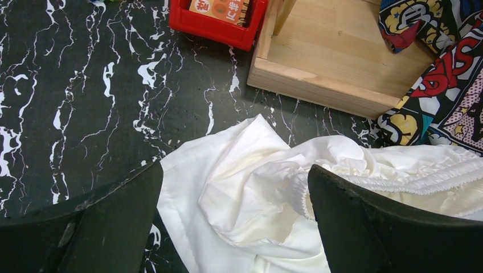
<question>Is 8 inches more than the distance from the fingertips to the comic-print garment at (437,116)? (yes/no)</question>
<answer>No.</answer>
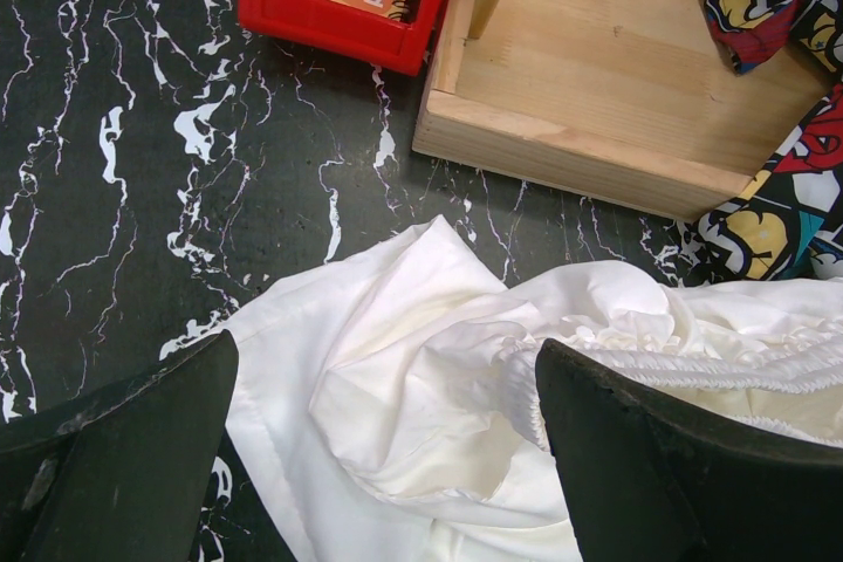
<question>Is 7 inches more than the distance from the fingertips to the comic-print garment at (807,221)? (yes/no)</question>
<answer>No.</answer>
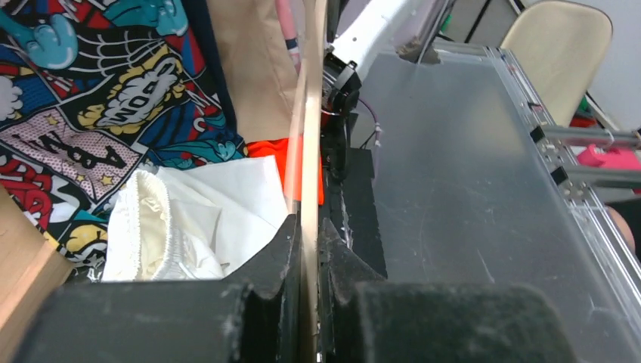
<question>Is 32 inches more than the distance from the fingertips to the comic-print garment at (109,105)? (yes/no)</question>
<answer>Yes.</answer>
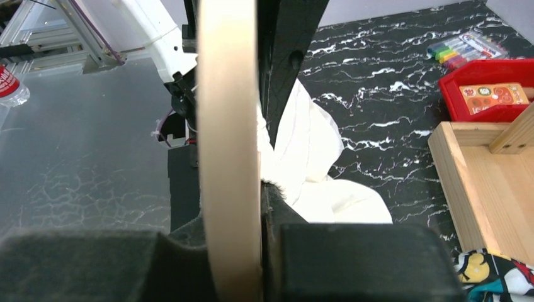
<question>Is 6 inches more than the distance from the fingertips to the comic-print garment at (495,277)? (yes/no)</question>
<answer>No.</answer>
